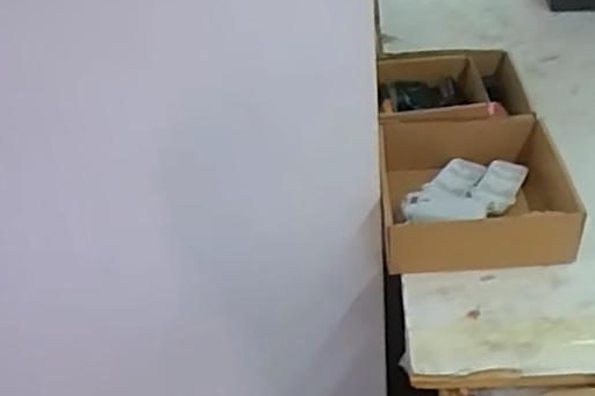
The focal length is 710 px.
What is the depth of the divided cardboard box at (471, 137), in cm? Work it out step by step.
Edges: (481, 50), (481, 270)
Physical size ~ 27.7 cm
Apparent size = 270 - 50 = 220 px
Depth = focal length * physical size / apparent size = 710 * 27.7 / 220 = 89.4 cm
